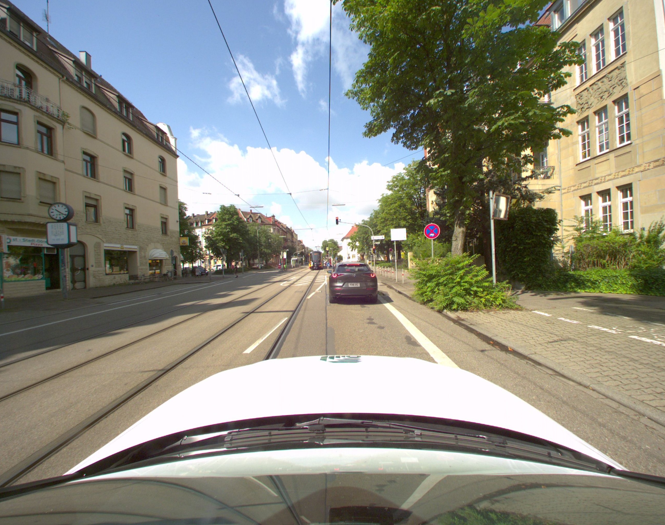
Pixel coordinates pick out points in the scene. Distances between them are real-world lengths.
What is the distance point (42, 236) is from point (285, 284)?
51.1ft

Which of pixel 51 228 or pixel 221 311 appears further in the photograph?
pixel 51 228

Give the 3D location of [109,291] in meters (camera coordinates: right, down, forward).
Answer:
(-15.33, 1.99, 17.55)

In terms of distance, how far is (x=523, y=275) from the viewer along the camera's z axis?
9.59 meters

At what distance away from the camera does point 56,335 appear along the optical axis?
6384mm

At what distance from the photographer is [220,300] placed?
10983 mm

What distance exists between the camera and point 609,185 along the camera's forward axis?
38.8 ft

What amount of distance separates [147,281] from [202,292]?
15.1 meters

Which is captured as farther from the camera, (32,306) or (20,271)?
(20,271)

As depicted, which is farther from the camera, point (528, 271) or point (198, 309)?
point (528, 271)

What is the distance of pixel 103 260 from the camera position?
20.8 m

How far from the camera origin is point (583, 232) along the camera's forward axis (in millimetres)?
13080

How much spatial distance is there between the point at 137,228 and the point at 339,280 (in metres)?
25.3

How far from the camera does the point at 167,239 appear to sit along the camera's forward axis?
29.4 meters

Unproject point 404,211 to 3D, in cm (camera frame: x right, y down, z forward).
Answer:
(1092, -758, 3759)

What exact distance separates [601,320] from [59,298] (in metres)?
23.2

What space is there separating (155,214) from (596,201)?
35960 mm

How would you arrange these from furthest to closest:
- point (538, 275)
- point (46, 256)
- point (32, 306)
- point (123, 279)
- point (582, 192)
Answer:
point (123, 279) → point (46, 256) → point (582, 192) → point (32, 306) → point (538, 275)

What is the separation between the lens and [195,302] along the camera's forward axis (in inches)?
436

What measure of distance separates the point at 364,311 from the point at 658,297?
874cm

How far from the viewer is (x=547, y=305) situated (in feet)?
22.5

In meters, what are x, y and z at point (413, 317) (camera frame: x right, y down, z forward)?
(2.22, 1.47, 6.79)

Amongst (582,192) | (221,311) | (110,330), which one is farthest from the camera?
(582,192)
